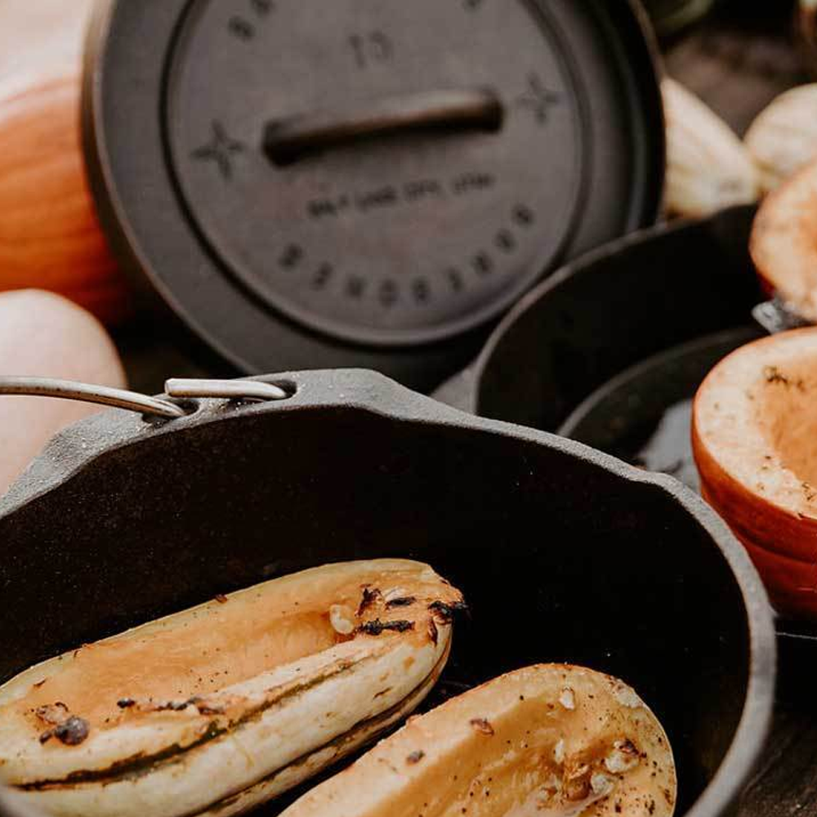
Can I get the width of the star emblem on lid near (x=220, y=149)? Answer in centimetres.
2.7 centimeters
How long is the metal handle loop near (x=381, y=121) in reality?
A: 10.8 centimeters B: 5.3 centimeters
A: 10.8 centimeters
